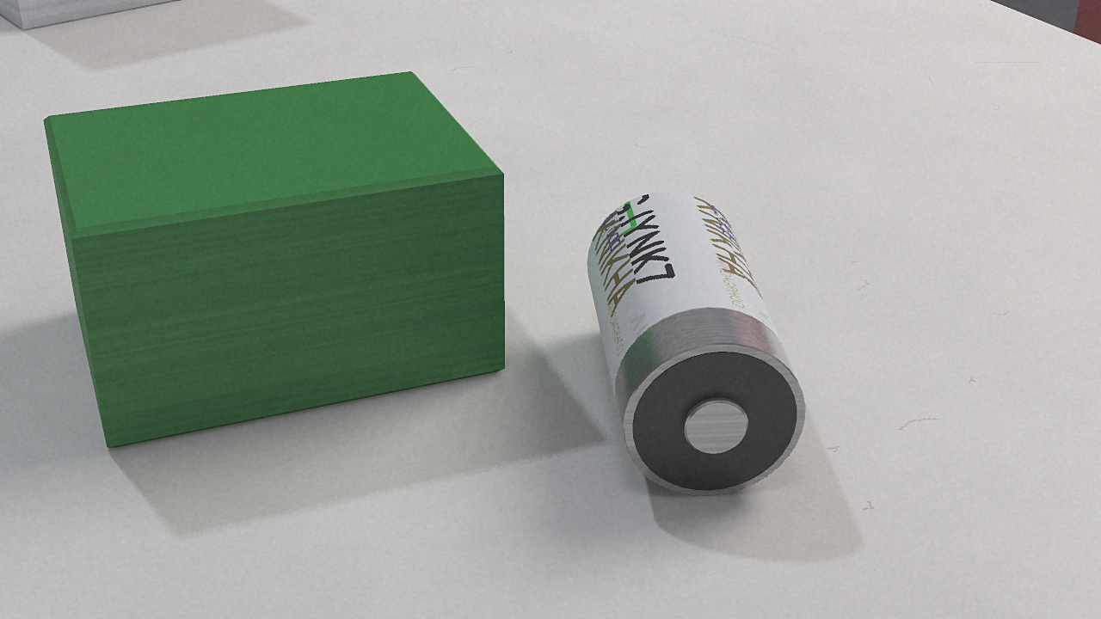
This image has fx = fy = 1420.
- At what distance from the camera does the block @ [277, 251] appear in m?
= 0.21
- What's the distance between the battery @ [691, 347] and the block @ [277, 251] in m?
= 0.06
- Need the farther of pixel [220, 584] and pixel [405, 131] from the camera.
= pixel [405, 131]
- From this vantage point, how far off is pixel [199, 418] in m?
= 0.22
